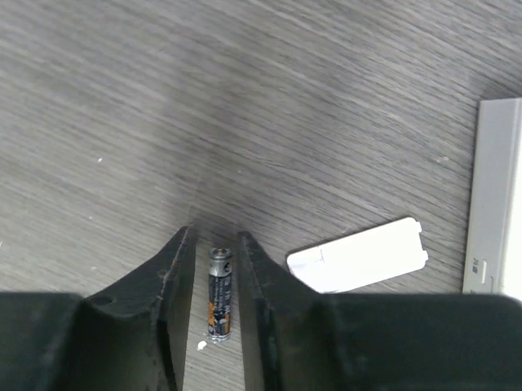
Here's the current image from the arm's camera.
what's the side-to-side gap from the fingers to the loose white battery cover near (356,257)
No need to be exact. Answer: Right 6 cm
In image terms, is the flat white slab left of the end effector? Return a boolean. Answer: False
